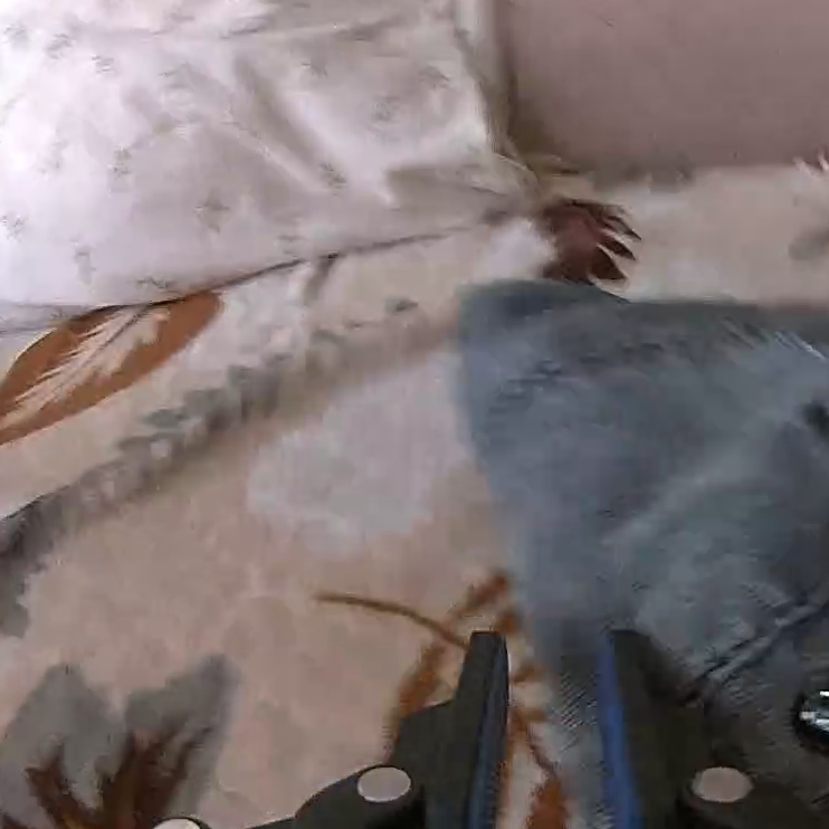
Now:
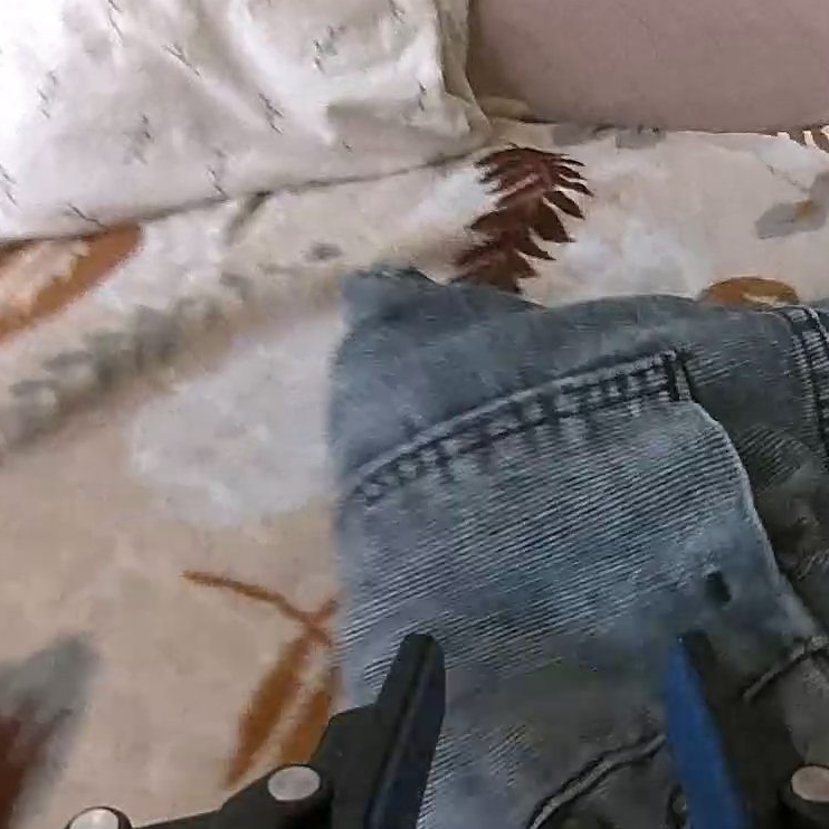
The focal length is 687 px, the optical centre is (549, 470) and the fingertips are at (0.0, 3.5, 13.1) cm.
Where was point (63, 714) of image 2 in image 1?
[206, 732]
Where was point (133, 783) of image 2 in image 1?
[284, 788]
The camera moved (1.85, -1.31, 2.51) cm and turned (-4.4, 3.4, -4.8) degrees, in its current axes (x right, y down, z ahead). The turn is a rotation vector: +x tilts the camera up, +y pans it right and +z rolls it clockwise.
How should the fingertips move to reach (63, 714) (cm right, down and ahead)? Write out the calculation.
In image 1: (206, 732)
Lens distortion: too large to triangulate
Estimated depth ≈ 14.4 cm
Right of the camera ≈ -13.3 cm
Down from the camera ≈ 6.7 cm
Offset = (right, down, depth) − fingertips = (-13.3, 6.7, 14.4) − (0.0, 3.5, 13.1) = (-13.3, 3.2, 1.3) cm
Between the fingers? no
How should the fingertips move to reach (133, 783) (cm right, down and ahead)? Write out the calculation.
In image 1: (284, 788)
Lens distortion: too large to triangulate
Estimated depth ≈ 13.7 cm
Right of the camera ≈ -10.5 cm
Down from the camera ≈ 7.9 cm
Offset = (right, down, depth) − fingertips = (-10.5, 7.9, 13.7) − (0.0, 3.5, 13.1) = (-10.5, 4.4, 0.6) cm
Between the fingers? no
